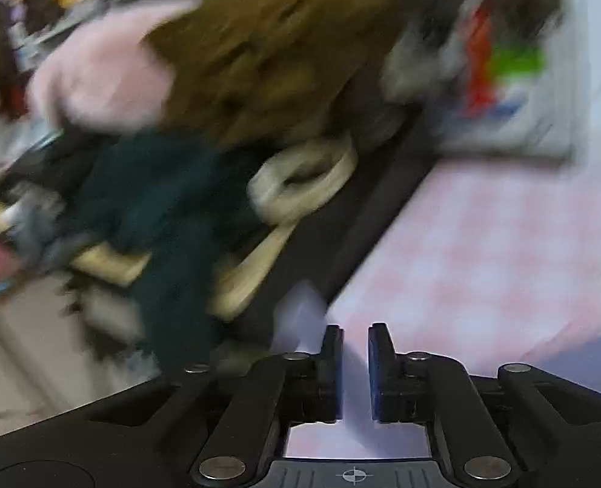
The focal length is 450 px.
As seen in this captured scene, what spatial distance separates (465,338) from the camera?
281mm

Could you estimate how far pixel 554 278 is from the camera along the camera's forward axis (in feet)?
0.993

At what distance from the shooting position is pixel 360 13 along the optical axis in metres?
0.428

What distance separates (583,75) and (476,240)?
7.87 inches

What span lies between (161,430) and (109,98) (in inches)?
16.83

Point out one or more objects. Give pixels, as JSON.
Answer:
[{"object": "lavender sleeve", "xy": [349, 415]}]

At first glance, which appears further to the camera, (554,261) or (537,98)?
(537,98)

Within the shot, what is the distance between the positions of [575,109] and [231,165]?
13.61 inches

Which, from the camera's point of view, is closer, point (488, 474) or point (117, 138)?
point (488, 474)

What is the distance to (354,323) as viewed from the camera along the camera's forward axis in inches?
12.48

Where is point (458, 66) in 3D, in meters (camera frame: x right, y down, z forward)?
(0.216, -0.248, 0.567)

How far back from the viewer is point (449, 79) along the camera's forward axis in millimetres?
580

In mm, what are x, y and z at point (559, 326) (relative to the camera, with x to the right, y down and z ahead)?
(173, 58, 266)

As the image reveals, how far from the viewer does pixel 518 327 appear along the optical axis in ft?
0.906

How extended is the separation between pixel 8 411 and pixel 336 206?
1.525 meters

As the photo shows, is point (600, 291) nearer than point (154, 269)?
Yes

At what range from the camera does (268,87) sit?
1.243 feet

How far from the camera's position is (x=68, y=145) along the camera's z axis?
0.475m
